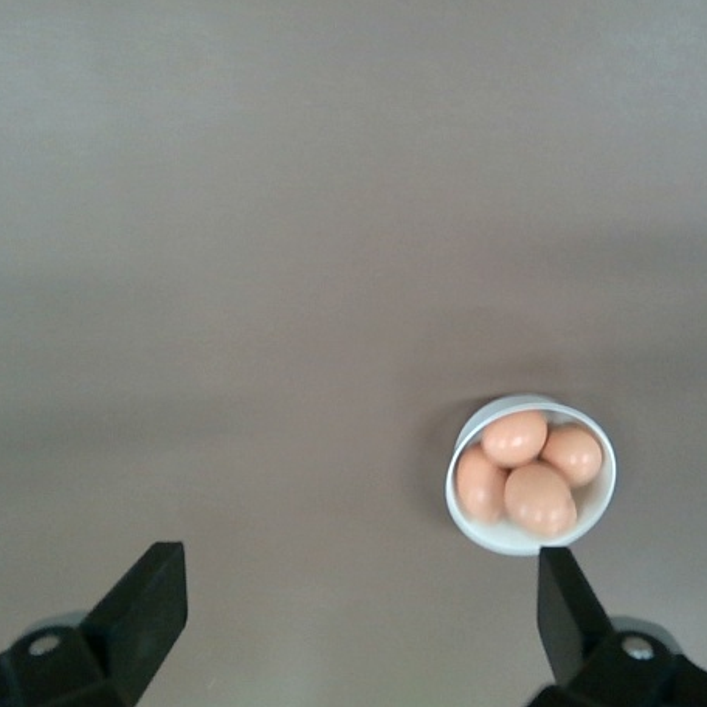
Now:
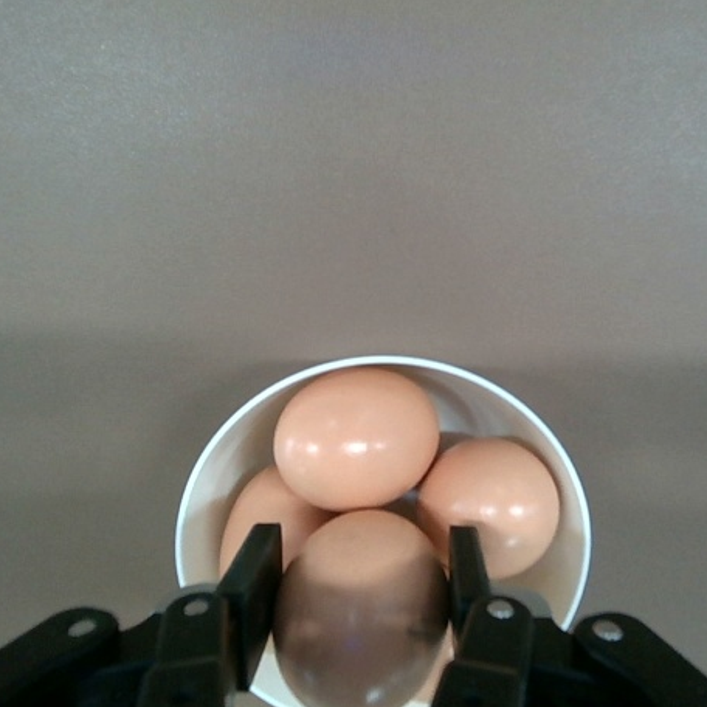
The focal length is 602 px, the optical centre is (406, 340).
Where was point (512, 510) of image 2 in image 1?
[583, 458]
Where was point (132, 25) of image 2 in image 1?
[388, 262]
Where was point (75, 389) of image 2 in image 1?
[370, 424]
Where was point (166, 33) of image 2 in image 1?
[404, 263]
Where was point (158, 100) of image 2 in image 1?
[402, 292]
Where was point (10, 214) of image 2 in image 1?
[336, 351]
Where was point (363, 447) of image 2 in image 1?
[521, 441]
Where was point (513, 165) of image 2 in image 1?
[569, 300]
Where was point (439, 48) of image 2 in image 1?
[531, 253]
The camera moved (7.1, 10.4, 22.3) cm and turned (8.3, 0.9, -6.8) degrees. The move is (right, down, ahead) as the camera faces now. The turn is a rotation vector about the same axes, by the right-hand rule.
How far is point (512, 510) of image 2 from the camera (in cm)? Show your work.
Same point in image 1: (583, 458)
Lens distortion: small
With the camera's turn undone = (583, 458) rotated by (-8.3, -0.9, 6.8) degrees = (559, 572)
Parallax in y = 572 - 510 = 62 px
Pixels from centre = 572 - 340 = 232 px
Depth = (focal length × move down - pixels from centre × move ahead) / parallax = (602 × 10.4 - 232 × 22.3) / 62 = (6260.8 - 5173.6) / 62 = 1087.2 / 62 = 17.5 cm
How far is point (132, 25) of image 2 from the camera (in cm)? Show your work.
Same point in image 1: (388, 262)
Lens distortion: small
With the camera's turn undone = (388, 262) rotated by (-8.3, -0.9, 6.8) degrees = (383, 347)
Parallax in y = 347 - 25 = 322 px
Pixels from centre = 347 - 340 = 7 px
Depth = (focal length × move down - pixels from centre × move ahead) / parallax = (602 × 10.4 - 7 × 22.3) / 322 = (6260.8 - 156.1) / 322 = 6104.7 / 322 = 19.0 cm
